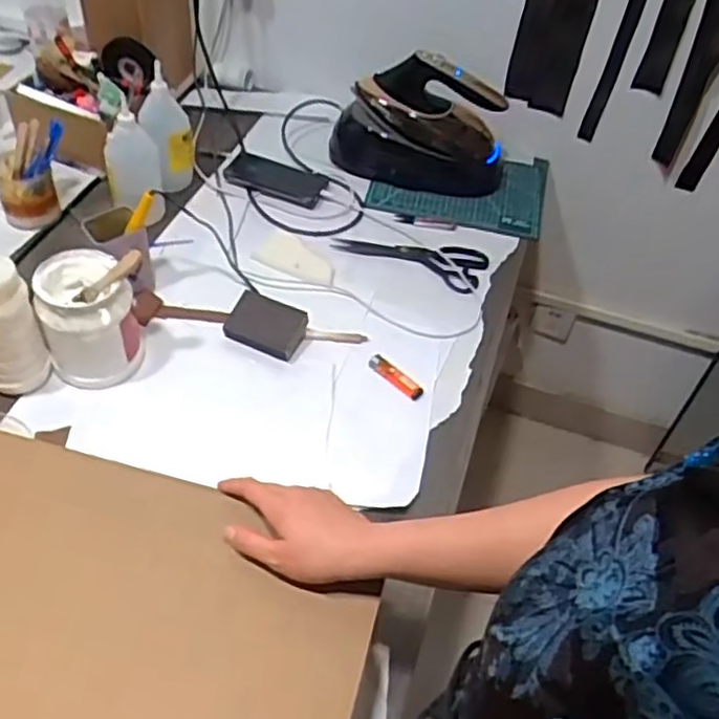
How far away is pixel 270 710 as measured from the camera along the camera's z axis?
1.857 feet

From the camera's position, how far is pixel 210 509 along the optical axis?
656 mm

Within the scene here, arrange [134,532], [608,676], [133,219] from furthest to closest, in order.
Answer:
[133,219], [134,532], [608,676]

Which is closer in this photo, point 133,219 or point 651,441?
point 133,219

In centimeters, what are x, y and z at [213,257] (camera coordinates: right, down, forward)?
(-22.1, -15.5, 110.6)

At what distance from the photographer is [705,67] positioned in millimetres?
1232

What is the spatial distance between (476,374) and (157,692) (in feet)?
1.982

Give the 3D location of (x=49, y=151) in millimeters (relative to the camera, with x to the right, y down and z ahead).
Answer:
(-460, -309, 1085)

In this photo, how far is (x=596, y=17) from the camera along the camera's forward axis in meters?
1.229

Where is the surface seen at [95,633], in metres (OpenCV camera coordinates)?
(-0.211, 0.220, 0.586)

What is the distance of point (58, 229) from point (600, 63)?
0.964 metres

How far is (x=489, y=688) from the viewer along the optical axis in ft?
1.026

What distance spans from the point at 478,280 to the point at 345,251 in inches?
8.54

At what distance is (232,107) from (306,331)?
2.028 feet

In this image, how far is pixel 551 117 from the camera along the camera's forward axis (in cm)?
134.5

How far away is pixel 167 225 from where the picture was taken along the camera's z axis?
1143 mm

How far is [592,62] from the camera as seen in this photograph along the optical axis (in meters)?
1.289

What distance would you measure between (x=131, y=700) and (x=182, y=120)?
2.850ft

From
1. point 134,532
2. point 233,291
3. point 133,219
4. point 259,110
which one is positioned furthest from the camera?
point 259,110

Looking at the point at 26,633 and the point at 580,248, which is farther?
the point at 580,248

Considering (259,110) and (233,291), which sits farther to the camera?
(259,110)

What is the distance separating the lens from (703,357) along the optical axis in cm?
164.7

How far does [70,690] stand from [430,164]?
100.6cm
